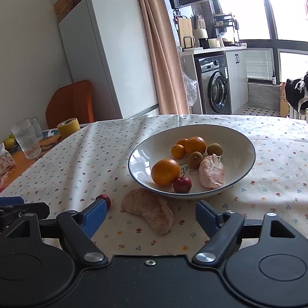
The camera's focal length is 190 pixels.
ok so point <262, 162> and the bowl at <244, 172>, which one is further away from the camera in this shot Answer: Point <262, 162>, by depth.
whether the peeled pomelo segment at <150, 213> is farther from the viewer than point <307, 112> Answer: No.
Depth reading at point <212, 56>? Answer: 168.4 centimeters from the camera.
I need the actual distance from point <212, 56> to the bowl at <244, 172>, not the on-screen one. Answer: Roughly 182.6 centimeters in a straight line.
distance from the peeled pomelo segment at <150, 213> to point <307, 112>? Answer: Approximately 112.8 centimeters.
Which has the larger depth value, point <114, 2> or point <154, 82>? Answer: The more distant is point <154, 82>.
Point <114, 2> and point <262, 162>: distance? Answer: I get 120.1 centimeters.
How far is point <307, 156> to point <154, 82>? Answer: I'd say 116.0 centimeters.
